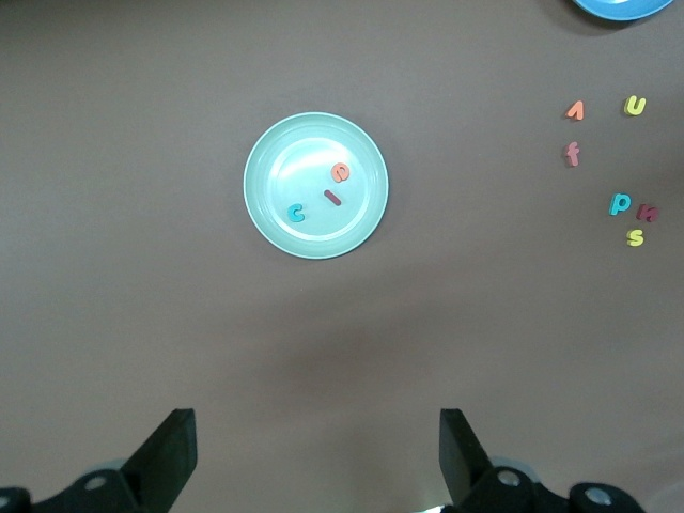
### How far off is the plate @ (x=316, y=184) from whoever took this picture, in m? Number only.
0.584

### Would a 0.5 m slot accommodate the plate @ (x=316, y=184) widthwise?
Yes

